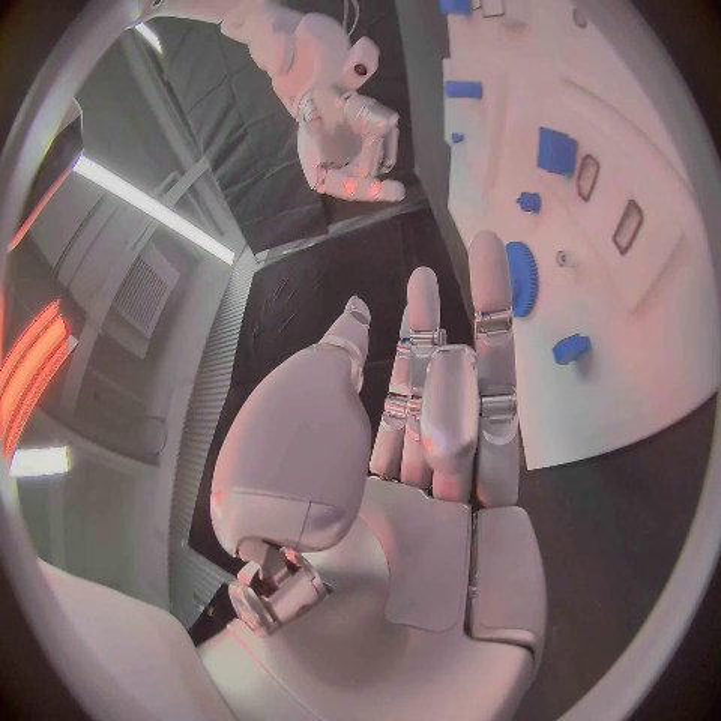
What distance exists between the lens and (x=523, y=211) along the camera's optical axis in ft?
0.385

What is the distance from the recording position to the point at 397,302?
835 mm

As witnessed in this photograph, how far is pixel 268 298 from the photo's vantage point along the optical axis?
1.175 meters

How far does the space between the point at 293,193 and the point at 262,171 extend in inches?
9.08

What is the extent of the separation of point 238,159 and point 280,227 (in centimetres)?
46.0

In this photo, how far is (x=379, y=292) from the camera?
0.891 m

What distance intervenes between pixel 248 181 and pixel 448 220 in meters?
1.259

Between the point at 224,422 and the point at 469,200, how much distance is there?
1251 mm

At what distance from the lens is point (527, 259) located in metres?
0.138

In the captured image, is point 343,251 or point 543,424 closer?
point 543,424

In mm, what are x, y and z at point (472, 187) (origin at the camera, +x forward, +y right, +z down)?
(224, 155, -205)

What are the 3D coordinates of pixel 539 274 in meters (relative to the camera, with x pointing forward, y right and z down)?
(0.129, 0.152, -0.063)

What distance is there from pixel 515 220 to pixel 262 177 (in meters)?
1.372

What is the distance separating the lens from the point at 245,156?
832mm

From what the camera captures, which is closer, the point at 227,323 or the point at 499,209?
the point at 499,209

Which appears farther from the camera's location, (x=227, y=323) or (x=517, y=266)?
(x=227, y=323)

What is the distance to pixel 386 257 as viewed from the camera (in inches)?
37.63

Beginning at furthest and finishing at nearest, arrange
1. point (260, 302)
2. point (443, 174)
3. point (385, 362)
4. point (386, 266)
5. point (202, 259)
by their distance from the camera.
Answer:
point (202, 259)
point (260, 302)
point (386, 266)
point (385, 362)
point (443, 174)

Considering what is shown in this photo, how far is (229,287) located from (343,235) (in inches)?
43.27

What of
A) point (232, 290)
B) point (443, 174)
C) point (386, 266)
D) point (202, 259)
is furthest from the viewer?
point (202, 259)

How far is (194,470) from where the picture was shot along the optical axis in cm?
90.1

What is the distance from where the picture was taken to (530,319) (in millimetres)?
154

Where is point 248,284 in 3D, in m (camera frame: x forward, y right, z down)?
(1.354, -0.884, -0.489)
